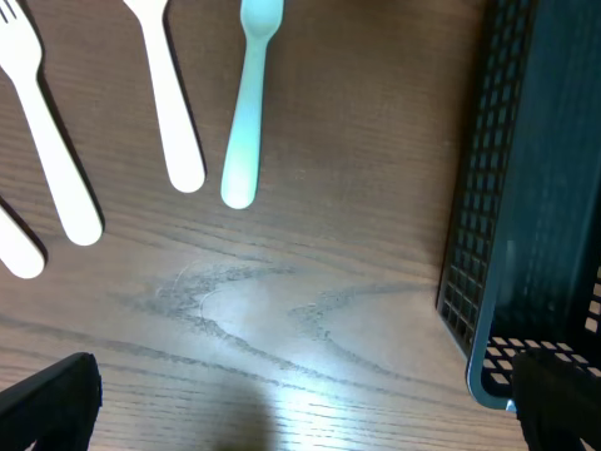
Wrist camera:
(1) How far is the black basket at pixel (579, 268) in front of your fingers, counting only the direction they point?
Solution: approx. 7.0 inches
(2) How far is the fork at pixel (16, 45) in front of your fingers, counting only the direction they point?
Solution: approx. 7.5 inches
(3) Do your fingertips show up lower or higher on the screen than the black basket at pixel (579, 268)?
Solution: lower
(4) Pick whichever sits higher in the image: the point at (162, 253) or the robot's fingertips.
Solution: the point at (162, 253)
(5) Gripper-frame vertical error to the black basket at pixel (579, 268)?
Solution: 3.3 inches down
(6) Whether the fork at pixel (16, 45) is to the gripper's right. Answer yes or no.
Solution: no
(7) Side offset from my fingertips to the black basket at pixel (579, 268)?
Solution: 7.4 inches right
